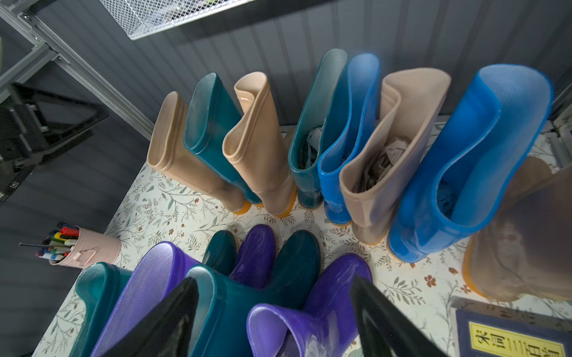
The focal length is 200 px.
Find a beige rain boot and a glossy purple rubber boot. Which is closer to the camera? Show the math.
Beige rain boot: at (255, 150), depth ≈ 29.1 cm
Glossy purple rubber boot: at (302, 333), depth ≈ 14.9 cm
Depths: 14.9 < 29.1
Closer to the camera: glossy purple rubber boot
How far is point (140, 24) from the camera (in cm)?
33.4
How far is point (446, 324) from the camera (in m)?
0.309
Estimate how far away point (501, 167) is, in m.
0.151
